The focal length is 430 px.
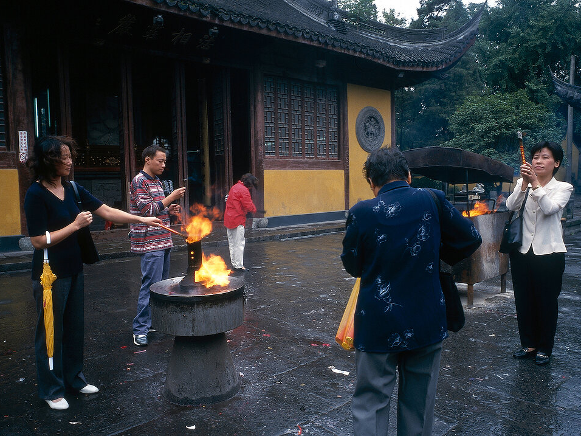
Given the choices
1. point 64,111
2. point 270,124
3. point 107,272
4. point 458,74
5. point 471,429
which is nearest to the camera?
point 471,429

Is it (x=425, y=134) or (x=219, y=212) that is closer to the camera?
(x=219, y=212)

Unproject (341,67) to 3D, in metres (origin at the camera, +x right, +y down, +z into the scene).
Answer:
(1.67, -4.89, 14.00)

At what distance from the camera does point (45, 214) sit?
2922 mm

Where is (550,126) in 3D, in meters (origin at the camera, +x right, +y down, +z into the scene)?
(12.42, -4.36, 20.82)

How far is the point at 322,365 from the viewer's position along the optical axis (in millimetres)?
3684

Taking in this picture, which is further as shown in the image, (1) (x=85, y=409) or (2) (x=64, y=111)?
(2) (x=64, y=111)

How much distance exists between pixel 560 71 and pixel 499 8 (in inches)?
221

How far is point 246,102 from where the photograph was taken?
12364mm

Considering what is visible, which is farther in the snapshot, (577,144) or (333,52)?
(577,144)

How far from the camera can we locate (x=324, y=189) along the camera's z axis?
14010mm

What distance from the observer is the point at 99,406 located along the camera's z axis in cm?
300

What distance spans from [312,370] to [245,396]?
26.1 inches

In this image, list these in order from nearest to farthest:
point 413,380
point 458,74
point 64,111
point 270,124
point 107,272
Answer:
point 413,380 < point 107,272 < point 64,111 < point 270,124 < point 458,74

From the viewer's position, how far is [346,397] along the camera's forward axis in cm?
313

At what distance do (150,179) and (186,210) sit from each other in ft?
24.2

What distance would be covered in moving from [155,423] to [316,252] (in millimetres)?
6905

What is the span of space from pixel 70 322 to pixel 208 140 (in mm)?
10515

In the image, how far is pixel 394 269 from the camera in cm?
213

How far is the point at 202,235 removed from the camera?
3.39m

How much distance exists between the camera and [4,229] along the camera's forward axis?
838cm

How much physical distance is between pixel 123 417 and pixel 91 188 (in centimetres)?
1171

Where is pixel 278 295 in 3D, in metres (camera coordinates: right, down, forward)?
(-0.17, 1.07, 5.91)
